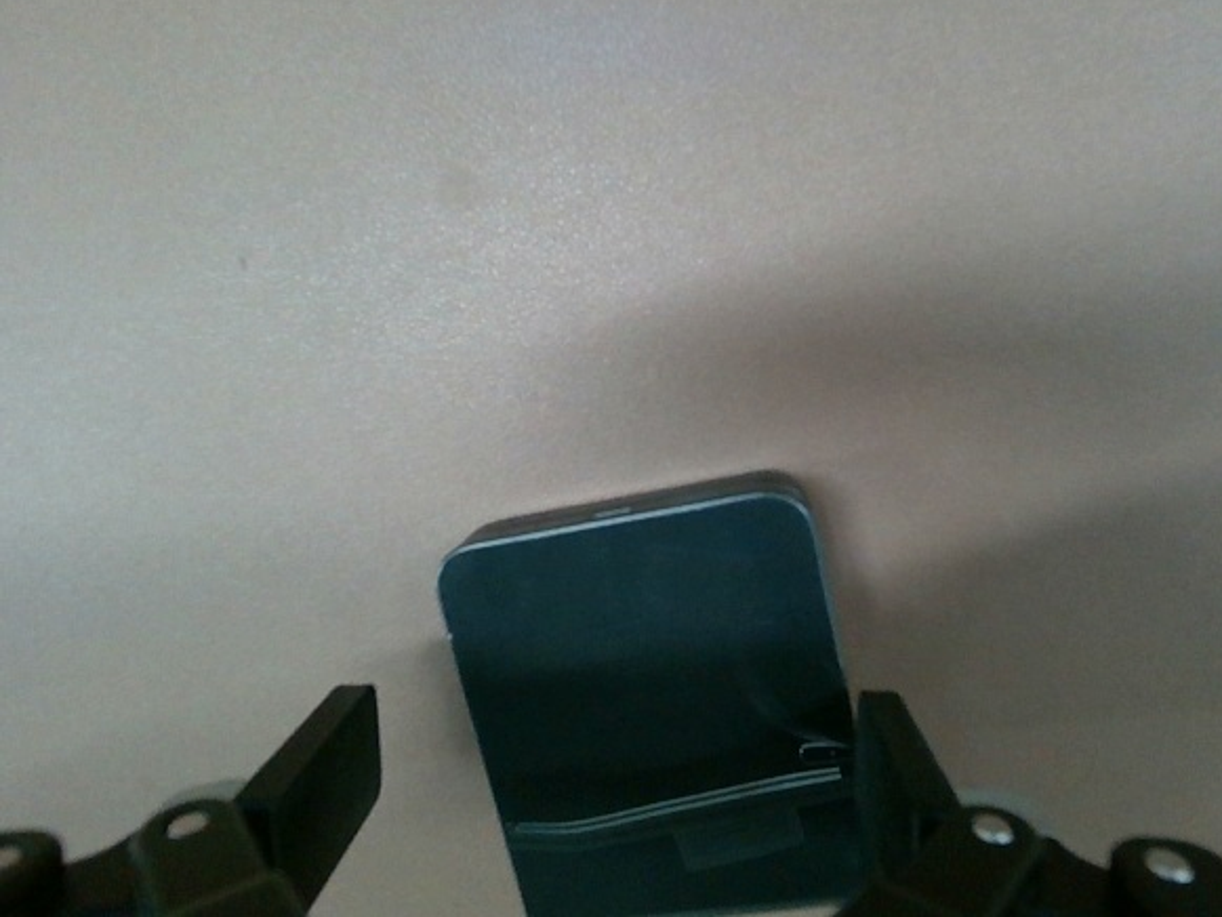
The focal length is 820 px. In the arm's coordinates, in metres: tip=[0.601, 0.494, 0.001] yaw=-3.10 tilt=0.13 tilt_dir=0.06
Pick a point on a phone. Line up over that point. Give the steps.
Phone: pixel (646, 655)
Going straight down, the gripper lands at: (624, 711)
Gap right in the picture ≈ 0.006 m
Gap up in the picture ≈ 0.017 m
Picture right, in the arm's axes = (cos(yaw), sin(yaw)) = (cos(-3.10), sin(-3.10)) = (-0.999, -0.042)
Picture up, in the arm's axes = (-sin(yaw), cos(yaw)) = (0.042, -0.999)
Move = gap right × picture right + gap up × picture up = 0.006 × (-0.999, -0.042) + 0.017 × (0.042, -0.999) = (-0.005, -0.017) m
Target = tip + move = (0.601, 0.494) + (-0.005, -0.017) = (0.596, 0.477) m
Length of the move = √((-0.005)² + (-0.017)²) = 0.018 m
Lined up already (within 0.02 m)? 0.018 < 0.02, so yes
